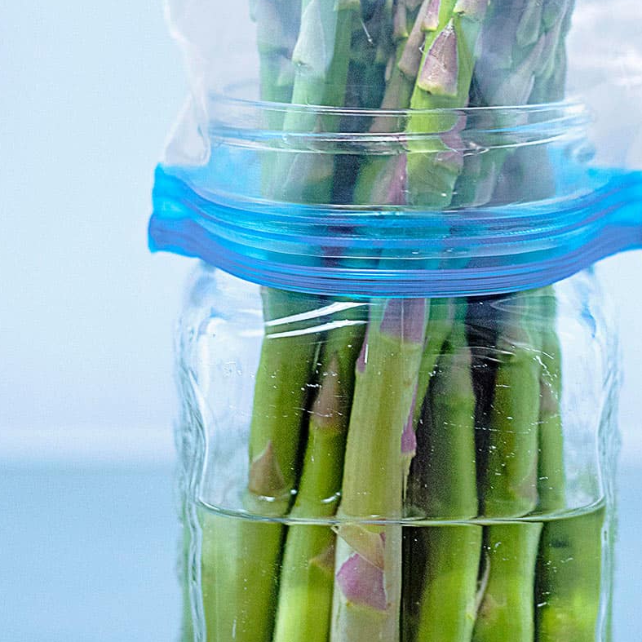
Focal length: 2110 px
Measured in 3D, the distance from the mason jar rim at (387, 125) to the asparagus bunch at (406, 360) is 1.8in.
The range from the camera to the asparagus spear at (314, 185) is 15.9in.
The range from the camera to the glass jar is 15.6in.
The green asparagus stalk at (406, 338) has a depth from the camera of 15.7in.
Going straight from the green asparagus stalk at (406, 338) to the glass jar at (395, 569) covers 1.7in.
